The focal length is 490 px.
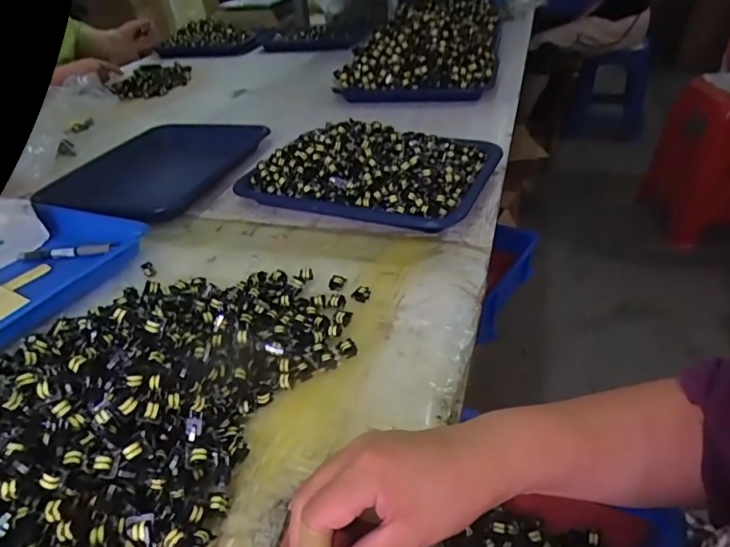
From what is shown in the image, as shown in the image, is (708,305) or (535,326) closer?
(535,326)

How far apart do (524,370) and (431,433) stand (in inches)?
41.71

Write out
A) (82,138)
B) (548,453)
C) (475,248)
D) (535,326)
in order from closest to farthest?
(548,453)
(475,248)
(82,138)
(535,326)

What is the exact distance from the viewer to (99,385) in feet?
1.06

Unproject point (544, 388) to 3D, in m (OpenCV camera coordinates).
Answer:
(0.472, 0.302, 1.298)

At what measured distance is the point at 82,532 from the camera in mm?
271

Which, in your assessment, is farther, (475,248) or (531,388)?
(531,388)

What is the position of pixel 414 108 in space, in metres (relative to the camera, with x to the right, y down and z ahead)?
(0.101, -0.340, 1.017)

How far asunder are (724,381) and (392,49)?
0.89m

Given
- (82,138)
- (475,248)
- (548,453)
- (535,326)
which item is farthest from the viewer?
(535,326)

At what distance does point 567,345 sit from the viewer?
51.33 inches

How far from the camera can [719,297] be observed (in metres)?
1.47

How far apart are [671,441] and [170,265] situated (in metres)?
0.49

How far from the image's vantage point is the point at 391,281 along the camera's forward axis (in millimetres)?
496

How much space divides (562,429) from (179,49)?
1685 mm

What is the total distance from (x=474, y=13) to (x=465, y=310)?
1.20 m

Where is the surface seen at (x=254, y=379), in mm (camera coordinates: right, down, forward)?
(-86, 83, 384)

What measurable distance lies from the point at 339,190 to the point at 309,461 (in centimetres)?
38.2

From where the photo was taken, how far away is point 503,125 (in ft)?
3.41

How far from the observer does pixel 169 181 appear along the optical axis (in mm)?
781

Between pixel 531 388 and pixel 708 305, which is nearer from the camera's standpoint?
pixel 531 388

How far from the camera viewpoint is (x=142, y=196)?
0.74m

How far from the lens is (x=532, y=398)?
1296 mm
